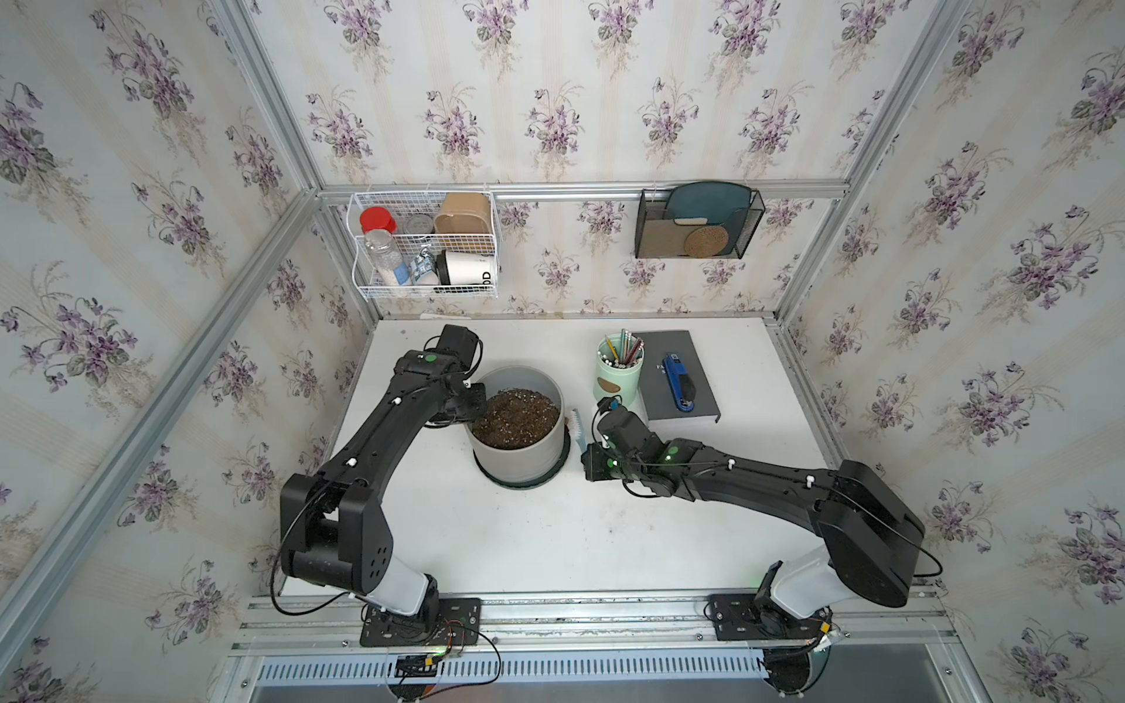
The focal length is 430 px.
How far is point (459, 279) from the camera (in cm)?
94.8
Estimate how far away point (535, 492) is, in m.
0.891
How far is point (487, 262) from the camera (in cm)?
95.0
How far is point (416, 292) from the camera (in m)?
0.972
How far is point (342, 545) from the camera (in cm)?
42.8
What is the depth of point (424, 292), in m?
0.983
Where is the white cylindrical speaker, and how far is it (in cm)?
(452, 268), 94.2 cm
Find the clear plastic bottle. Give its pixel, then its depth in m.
(384, 253), 0.872 m
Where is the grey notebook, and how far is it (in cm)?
(675, 385), 101.0 cm
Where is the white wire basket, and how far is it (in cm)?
(404, 248), 95.8 cm
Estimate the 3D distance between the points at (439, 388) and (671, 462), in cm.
34.5
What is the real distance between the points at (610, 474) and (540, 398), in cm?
25.8
